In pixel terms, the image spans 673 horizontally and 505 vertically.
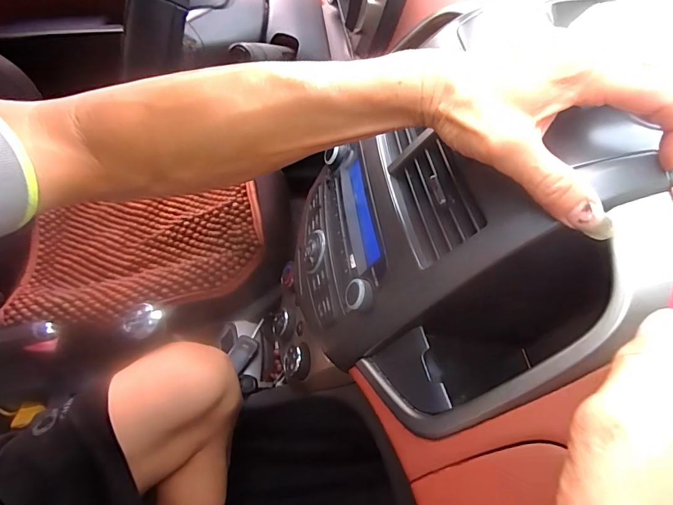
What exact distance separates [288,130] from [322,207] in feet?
0.59

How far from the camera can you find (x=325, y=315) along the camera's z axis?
1.252ft

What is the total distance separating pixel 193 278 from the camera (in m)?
0.65

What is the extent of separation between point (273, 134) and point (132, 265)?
0.58m

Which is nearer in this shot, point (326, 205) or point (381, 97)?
point (381, 97)

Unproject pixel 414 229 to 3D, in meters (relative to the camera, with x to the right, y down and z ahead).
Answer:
(0.060, -0.017, 0.316)

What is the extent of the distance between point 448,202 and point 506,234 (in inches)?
2.04

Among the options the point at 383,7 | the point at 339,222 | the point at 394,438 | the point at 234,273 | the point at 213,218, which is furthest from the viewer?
the point at 213,218

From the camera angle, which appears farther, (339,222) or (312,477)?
(312,477)

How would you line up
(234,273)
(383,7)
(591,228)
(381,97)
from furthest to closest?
(234,273)
(383,7)
(381,97)
(591,228)

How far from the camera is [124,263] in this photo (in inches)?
29.68

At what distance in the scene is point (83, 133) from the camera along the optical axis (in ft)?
0.85

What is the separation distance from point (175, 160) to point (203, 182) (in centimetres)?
2.4

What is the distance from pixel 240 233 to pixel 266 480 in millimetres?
435

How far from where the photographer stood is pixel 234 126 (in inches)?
10.40

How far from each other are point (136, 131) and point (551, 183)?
248mm

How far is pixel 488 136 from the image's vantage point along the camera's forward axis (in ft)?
0.73

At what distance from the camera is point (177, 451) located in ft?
1.54

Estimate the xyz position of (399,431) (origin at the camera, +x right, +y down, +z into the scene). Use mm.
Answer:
(48, 135, 310)

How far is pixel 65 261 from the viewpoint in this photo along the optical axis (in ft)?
2.60

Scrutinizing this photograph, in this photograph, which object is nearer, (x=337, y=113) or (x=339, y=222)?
(x=337, y=113)

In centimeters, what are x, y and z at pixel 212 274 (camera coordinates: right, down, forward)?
(-19.4, 3.5, 64.9)

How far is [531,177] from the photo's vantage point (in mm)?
222
